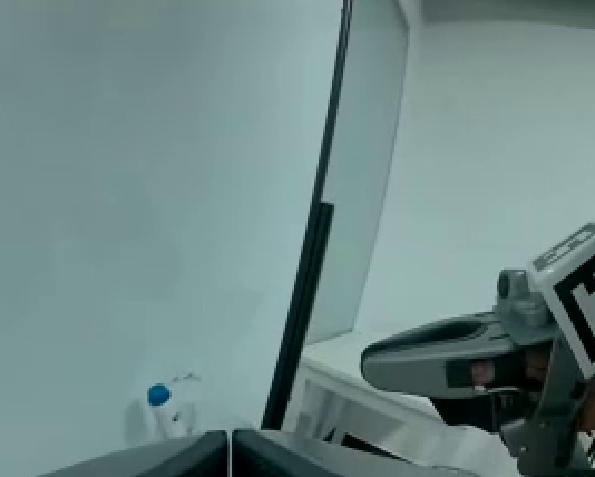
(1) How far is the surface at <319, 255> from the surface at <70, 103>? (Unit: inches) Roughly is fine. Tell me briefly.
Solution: They're about 13 inches apart.
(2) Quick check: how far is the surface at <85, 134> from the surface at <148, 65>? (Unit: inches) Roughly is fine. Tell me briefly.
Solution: That's roughly 2 inches.
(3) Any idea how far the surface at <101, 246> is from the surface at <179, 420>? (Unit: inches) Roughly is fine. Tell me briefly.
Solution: Somewhere around 7 inches.
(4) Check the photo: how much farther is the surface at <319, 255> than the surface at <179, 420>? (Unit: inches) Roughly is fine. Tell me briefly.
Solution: Close to 7 inches.
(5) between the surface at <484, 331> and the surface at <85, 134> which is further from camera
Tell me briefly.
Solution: The surface at <484, 331>, I'd say.
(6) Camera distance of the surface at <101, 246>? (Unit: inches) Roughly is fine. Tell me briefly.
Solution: Roughly 6 inches from the viewpoint.
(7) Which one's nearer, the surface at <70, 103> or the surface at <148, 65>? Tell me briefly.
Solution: I'd say the surface at <70, 103>.
